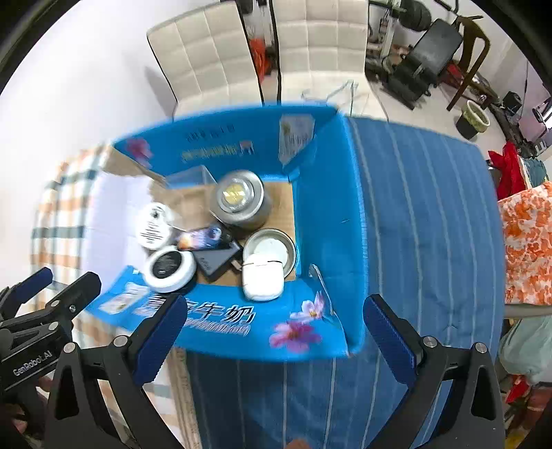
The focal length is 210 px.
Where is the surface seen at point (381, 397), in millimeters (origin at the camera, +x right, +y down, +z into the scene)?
(159, 248, 229)

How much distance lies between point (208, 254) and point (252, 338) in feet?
0.429

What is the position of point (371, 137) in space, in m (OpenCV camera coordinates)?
(0.159, -0.167, 0.313)

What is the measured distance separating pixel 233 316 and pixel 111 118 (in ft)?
3.033

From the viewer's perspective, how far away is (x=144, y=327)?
7.2 cm

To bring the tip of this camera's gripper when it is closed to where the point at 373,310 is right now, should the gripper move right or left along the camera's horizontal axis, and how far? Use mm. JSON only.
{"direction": "right", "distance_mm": 47}

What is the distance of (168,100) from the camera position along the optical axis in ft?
3.109

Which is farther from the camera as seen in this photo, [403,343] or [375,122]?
[375,122]

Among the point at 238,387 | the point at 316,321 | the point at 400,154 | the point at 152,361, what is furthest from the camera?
the point at 400,154

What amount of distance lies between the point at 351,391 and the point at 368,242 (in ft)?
0.731

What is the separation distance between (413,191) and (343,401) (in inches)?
13.49

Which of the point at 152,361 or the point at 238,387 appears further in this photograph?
the point at 238,387

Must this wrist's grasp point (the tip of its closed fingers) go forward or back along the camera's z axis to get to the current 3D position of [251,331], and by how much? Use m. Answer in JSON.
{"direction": "forward", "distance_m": 0.062}

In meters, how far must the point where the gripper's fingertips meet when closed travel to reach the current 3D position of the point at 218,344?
0.093

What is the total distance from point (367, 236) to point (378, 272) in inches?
2.06

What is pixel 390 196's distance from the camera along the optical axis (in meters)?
0.290

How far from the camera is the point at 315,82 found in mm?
735

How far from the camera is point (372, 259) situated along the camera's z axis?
27.4 cm

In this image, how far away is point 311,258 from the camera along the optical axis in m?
0.257

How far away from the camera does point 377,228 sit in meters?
0.282

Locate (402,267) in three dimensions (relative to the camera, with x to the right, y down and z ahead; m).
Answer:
(0.178, 0.046, 0.267)

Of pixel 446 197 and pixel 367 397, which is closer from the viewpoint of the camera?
pixel 367 397

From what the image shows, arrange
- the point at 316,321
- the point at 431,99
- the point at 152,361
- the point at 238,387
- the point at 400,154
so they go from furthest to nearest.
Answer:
the point at 431,99
the point at 400,154
the point at 238,387
the point at 316,321
the point at 152,361

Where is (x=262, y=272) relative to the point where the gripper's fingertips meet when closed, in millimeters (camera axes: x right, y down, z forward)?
(-19, 6, 114)

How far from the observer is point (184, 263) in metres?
0.255

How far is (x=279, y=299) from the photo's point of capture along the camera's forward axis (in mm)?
243

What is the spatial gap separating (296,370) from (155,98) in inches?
50.30
